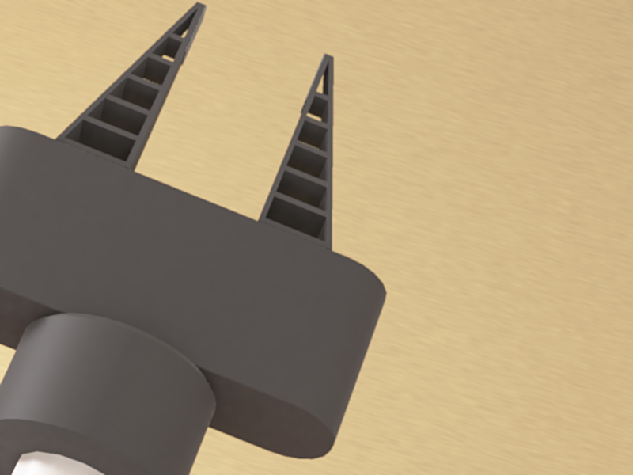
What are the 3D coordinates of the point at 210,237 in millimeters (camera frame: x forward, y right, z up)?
(701, -38, 0)

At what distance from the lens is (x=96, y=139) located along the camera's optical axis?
736 mm

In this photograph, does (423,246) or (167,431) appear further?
(423,246)

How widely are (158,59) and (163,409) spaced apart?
0.509 feet

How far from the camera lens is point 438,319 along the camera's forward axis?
186.8 centimetres

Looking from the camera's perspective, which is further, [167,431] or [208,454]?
[208,454]

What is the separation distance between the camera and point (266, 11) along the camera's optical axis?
1.969 metres

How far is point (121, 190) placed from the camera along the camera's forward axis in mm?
703

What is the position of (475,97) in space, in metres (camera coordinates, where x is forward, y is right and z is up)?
(1.951, 0.159, 0.140)

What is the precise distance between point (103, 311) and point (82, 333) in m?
0.019

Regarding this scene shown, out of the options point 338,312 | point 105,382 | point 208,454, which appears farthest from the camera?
point 208,454

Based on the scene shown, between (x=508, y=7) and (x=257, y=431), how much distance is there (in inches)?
52.56

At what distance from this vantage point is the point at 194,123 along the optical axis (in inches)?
75.65

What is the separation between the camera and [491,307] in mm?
1876

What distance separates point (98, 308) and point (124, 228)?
0.109ft

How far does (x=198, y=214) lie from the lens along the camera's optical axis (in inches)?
27.74

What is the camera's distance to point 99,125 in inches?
28.61

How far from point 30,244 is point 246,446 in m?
1.145

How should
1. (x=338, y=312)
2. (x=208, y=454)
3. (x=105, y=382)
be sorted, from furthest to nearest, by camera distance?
(x=208, y=454)
(x=338, y=312)
(x=105, y=382)

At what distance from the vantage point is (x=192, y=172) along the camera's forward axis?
1904 mm

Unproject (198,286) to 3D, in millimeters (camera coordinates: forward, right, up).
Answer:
(692, -42, -17)

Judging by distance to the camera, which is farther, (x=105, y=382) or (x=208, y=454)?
(x=208, y=454)

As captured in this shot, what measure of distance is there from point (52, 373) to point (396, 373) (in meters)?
1.205
